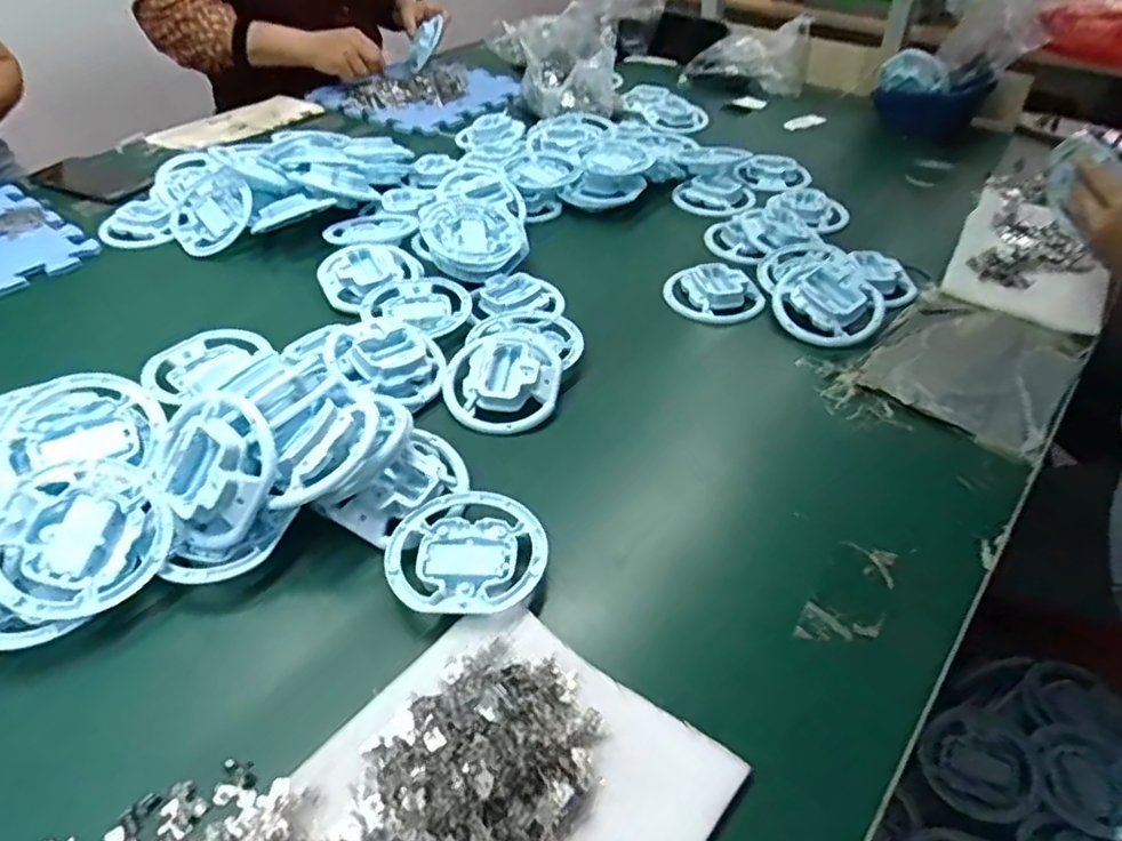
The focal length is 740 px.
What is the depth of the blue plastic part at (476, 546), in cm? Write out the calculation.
Endpoints: (384, 553), (549, 553)
Physical size ≈ 11.2 cm
Size in the image = 549 - 384 = 165 px
Depth = focal length * physical size / size in the image = 740 * 11.2 / 165 = 50.2 cm
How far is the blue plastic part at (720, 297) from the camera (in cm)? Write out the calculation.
Endpoints: (661, 293), (762, 294)
Physical size ≈ 10.5 cm
Size in the image = sqrt((762 - 661)^2 + (294 - 293)^2) = 101 px
Depth = focal length * physical size / size in the image = 740 * 10.5 / 101 = 76.9 cm
